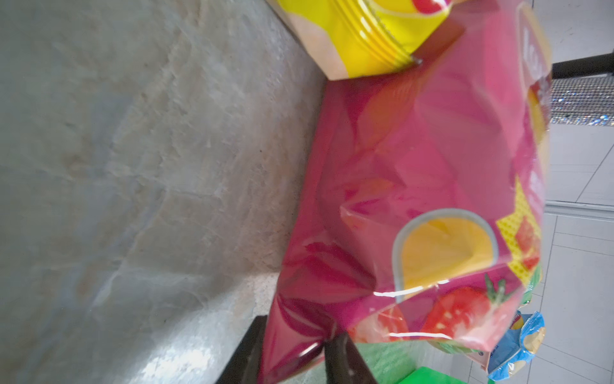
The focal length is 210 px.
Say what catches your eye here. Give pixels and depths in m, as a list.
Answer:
- magenta bag (415, 149): 0.074 m

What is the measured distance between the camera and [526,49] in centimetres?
7.8

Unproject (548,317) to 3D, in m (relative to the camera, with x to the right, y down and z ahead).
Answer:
(0.731, 0.316, 0.624)

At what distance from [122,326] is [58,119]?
0.07 metres

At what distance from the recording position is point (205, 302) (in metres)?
0.10

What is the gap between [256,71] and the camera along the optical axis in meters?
0.10

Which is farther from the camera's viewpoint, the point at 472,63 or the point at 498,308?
the point at 498,308

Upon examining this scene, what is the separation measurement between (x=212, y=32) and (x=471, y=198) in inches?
4.31

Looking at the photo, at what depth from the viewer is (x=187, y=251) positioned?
8.7 cm

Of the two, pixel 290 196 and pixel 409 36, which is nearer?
pixel 409 36

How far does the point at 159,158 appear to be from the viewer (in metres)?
0.08

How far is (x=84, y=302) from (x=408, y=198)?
0.365 feet

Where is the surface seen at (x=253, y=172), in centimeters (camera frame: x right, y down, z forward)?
(-2.2, -1.3, 10.2)

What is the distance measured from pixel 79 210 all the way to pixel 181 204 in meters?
0.03

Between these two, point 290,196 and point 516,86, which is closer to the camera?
point 516,86

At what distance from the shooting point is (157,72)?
0.241ft

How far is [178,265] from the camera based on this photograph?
8.6 cm

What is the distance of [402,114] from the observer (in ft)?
0.25
